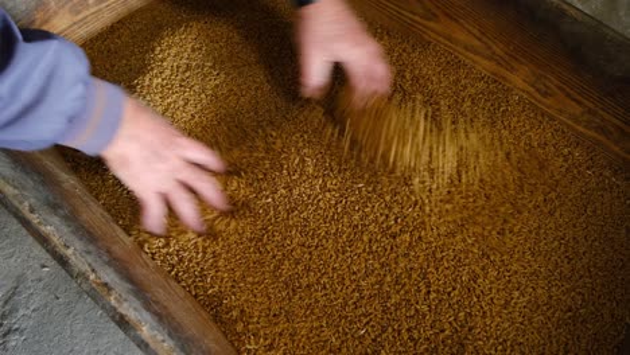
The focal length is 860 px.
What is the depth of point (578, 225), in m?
1.263
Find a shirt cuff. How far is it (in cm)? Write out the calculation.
Pixel: (97, 119)
Edges: (82, 151), (113, 85)
Size in pixels = √((113 - 82)² + (151 - 85)²) = 73 px
True size ≈ 9.5 cm
Depth = focal length · true size / size in pixels = 860 · 9.5 / 73 = 111.9 cm
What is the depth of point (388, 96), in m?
1.330
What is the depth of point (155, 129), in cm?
116.2
